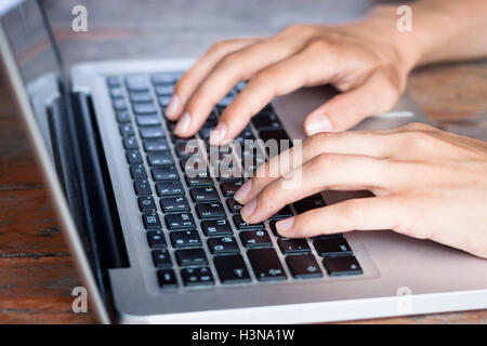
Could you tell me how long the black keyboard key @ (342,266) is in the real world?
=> about 1.0 inches
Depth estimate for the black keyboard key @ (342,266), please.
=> about 26.2 inches
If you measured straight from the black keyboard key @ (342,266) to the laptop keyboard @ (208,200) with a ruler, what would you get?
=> about 4.8 inches
